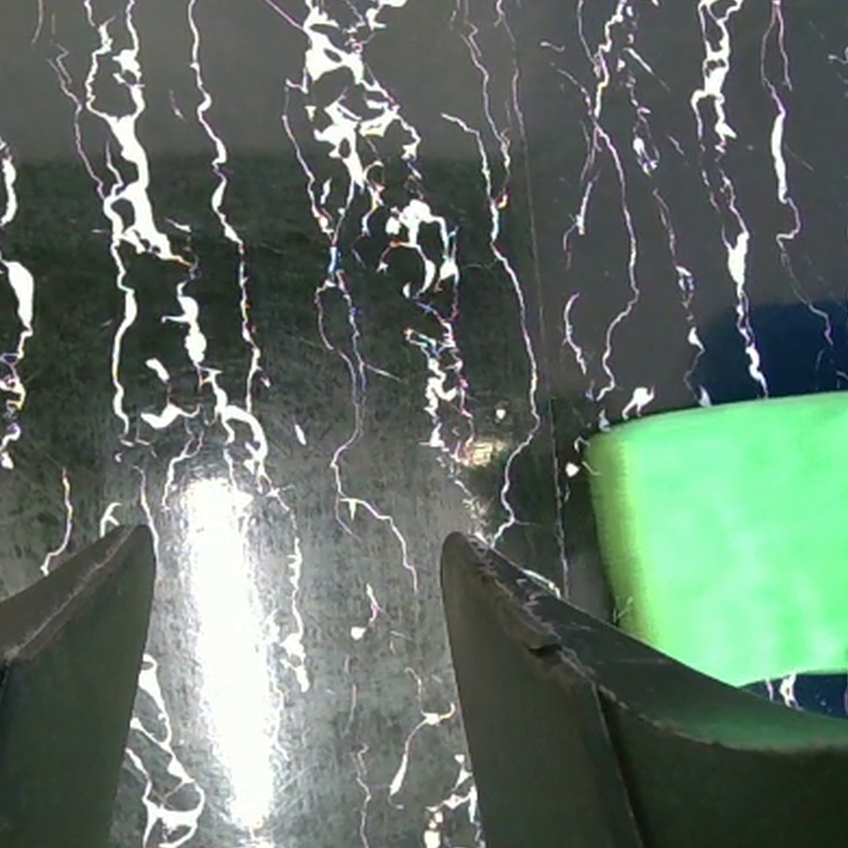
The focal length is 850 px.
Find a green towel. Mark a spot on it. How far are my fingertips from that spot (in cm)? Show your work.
Where the fingertips would meet: at (295, 558), depth ~ 14.9 cm
Green towel: at (784, 536), depth ~ 42.2 cm
Ahead = object depth - fingertip depth = 42.2 - 14.9 = 27.3 cm
Right of the fingertips ~ 24.2 cm
Down from the fingertips ~ 2.5 cm
Straight-line distance = sqrt(ahead**2 + right**2 + down**2) = sqrt(27.3**2 + 24.2**2 + 2.5**2) = 36.6 cm
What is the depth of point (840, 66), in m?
0.478
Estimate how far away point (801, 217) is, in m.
0.469
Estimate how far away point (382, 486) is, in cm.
39.5
